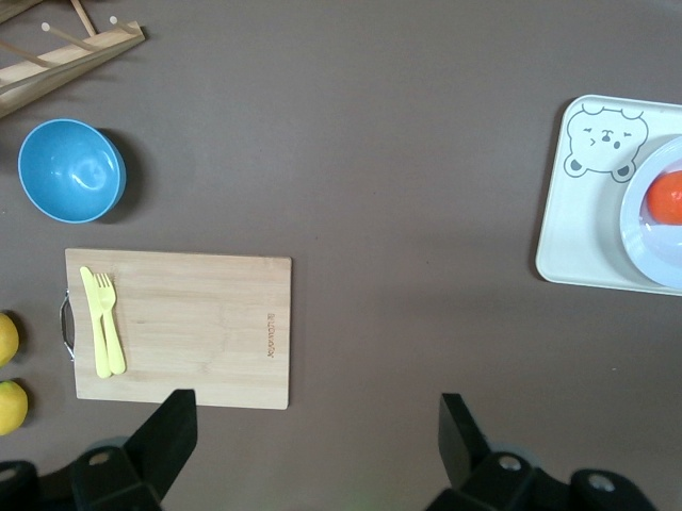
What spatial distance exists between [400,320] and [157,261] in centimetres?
36.9

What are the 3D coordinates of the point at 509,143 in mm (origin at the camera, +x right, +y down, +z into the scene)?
(235, -166, 583)

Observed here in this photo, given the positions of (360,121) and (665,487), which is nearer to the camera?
(360,121)

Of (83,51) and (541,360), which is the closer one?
(83,51)

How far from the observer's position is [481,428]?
65.5cm

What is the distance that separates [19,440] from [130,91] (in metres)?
0.580

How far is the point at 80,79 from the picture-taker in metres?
0.569

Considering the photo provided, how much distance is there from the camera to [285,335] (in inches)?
24.36

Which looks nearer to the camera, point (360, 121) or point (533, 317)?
point (360, 121)

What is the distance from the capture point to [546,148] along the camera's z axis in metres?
0.584

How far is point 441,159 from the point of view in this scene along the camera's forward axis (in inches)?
23.10

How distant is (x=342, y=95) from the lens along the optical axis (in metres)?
0.572

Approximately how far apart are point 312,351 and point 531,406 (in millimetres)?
355

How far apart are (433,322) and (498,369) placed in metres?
0.130

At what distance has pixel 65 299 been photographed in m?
0.620

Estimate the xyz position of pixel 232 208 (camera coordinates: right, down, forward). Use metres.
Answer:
(-0.161, -0.075, 0.598)

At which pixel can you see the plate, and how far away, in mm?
[645,240], 601 mm

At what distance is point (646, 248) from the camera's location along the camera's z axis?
23.70 inches
